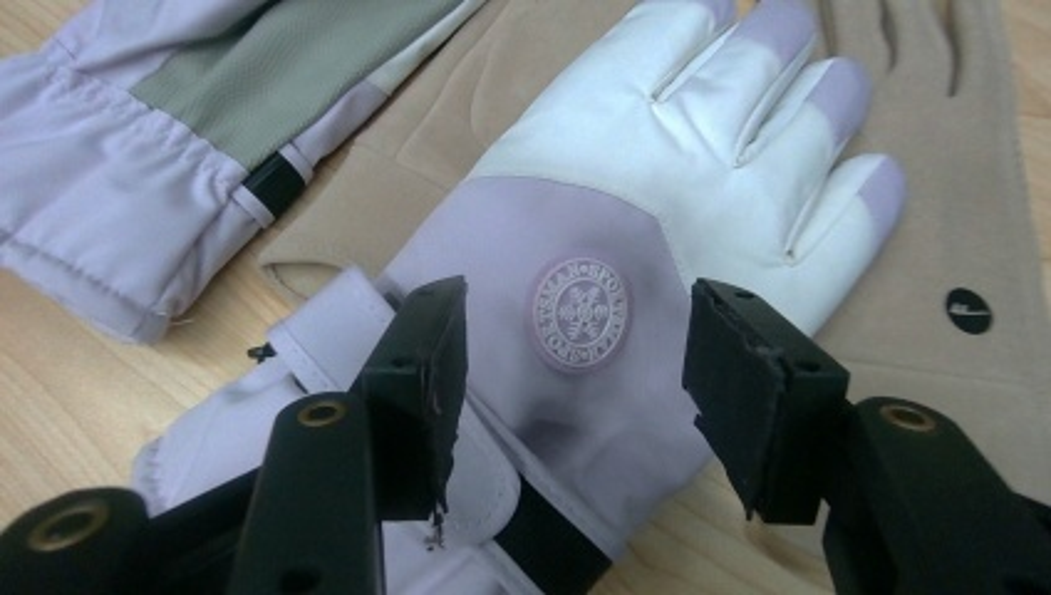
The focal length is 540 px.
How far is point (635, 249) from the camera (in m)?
0.141
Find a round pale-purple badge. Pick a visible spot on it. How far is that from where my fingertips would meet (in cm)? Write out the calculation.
Where the fingertips would meet: pixel (567, 328), depth: about 11.2 cm
Round pale-purple badge: pixel (581, 306), depth: about 13.5 cm
Ahead = object depth - fingertip depth = 13.5 - 11.2 = 2.3 cm
Right of the fingertips: about 0.5 cm
Down from the fingertips: about -0.4 cm
Distance = sqrt(ahead^2 + right^2 + down^2) = sqrt(2.3^2 + 0.5^2 + (-0.4)^2) = 2.4 cm
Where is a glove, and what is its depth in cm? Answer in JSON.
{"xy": [179, 105], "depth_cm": 17.5}
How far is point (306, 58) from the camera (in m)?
0.188
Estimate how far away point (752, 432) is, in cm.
7.6
